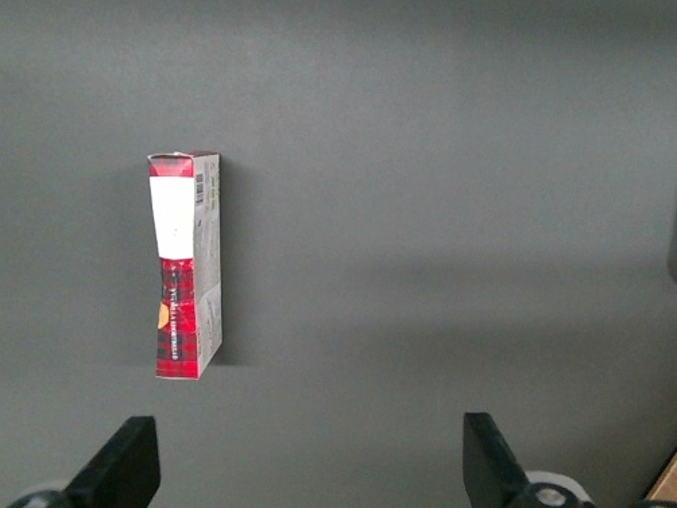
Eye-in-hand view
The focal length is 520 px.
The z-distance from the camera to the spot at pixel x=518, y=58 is 50.7 cm.
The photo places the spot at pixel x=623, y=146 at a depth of 52.6 cm.
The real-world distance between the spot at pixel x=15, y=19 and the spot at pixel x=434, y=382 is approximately 56.3 cm.
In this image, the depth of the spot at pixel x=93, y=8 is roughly 50.1 cm.
